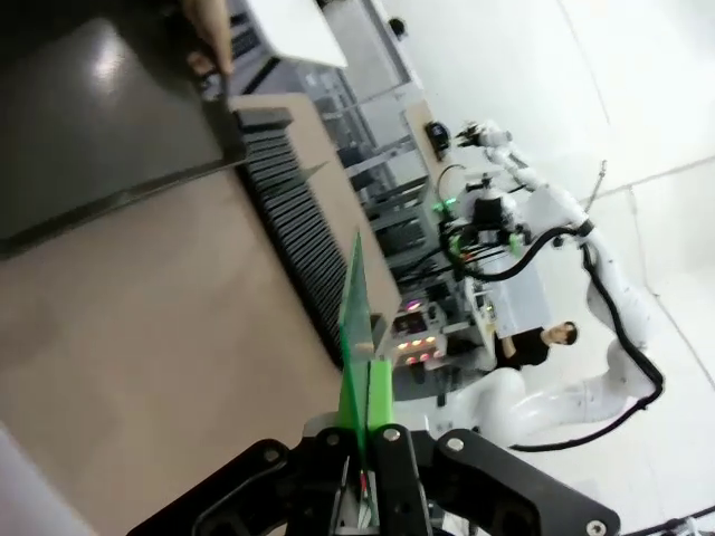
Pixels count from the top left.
(1) Quick one: the point at (404, 145) nearer the lens than the point at (169, 182)?
Solution: no
(2) Need to know the nearer one: the point at (21, 290) or the point at (530, 310).
Solution: the point at (21, 290)
(3) Can you tell me whether the point at (112, 458) or the point at (609, 198) is closer to the camera?
Solution: the point at (112, 458)
